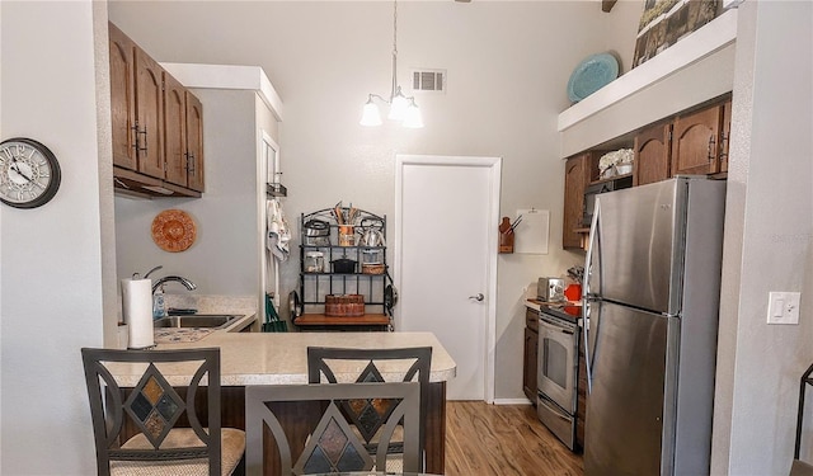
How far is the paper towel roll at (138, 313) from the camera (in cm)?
182.9
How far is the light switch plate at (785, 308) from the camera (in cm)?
169.5
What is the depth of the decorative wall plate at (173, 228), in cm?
286.9
